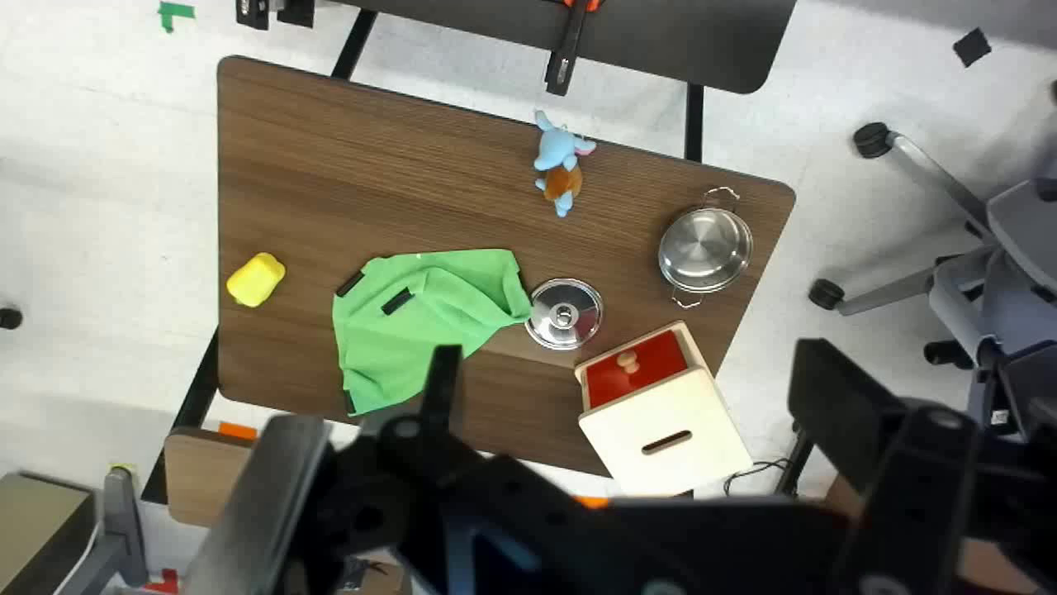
**Looking at the metal lid @ column 563, row 321, how wide is it in mm? Roughly is fine.**
81mm

**Can you tell how far the green cloth @ column 467, row 302 is from the camera in mm? Roughly is fine.**
681mm

